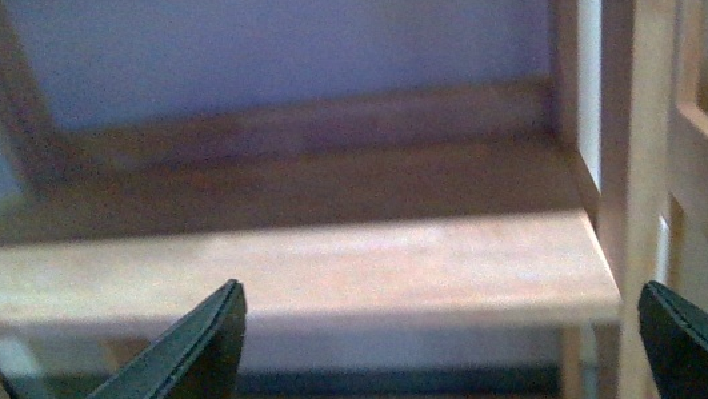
How far from the tips of my gripper is the shelf board at (304, 271)? Give it in millimetres. -> 317 millimeters
